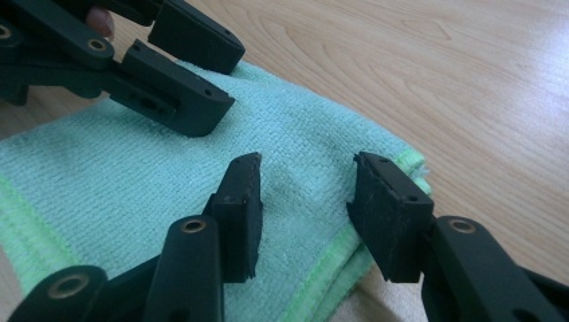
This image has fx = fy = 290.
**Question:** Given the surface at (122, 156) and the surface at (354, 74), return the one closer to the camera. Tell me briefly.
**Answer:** The surface at (122, 156) is closer to the camera.

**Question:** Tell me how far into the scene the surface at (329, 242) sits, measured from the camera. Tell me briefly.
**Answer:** Roughly 86 millimetres.

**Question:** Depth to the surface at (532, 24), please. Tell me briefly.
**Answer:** It's roughly 174 millimetres from the lens.

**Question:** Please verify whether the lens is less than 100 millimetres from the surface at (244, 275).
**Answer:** yep

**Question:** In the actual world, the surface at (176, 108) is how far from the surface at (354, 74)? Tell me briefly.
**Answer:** Looks like 99 millimetres.

